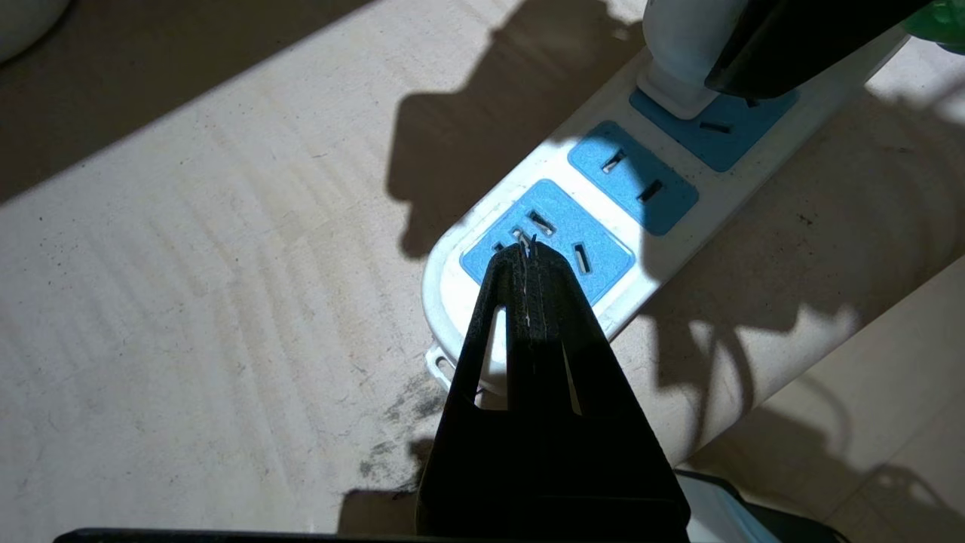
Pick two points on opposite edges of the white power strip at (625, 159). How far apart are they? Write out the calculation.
Physical size ≈ 5.7 cm
Endpoints: (578, 109), (704, 242)
Size in pixels = √((704 − 578)² + (242 − 109)²) = 183 px
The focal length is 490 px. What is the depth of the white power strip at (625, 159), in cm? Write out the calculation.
Distance = focal length × physical size ÷ size in pixels = 490 × 5.7 ÷ 183 = 15.3 cm
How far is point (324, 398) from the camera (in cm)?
16.8
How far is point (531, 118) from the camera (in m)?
0.198
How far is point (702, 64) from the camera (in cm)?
11.0
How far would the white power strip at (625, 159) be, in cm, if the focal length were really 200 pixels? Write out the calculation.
Distance = focal length × physical size ÷ size in pixels = 200 × 5.7 ÷ 183 = 6.2 cm
